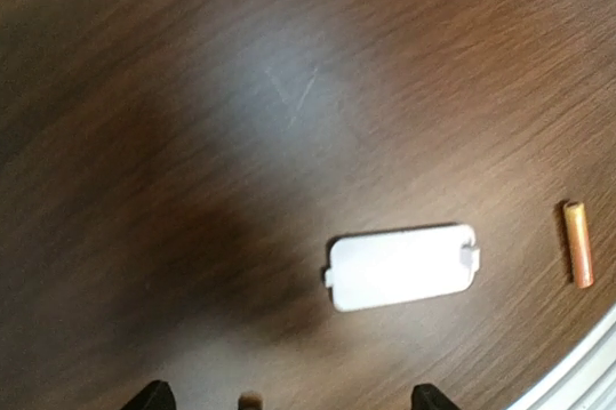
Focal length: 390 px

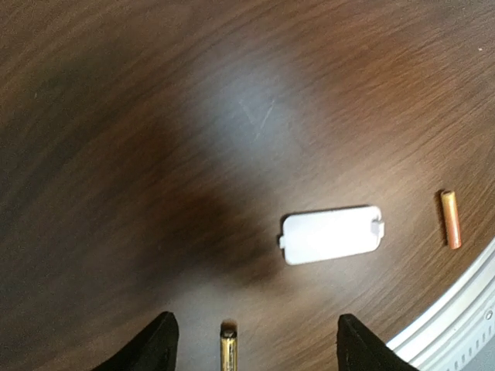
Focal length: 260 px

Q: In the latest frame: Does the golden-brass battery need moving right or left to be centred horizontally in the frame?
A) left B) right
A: A
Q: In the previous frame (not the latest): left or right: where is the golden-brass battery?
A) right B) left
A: A
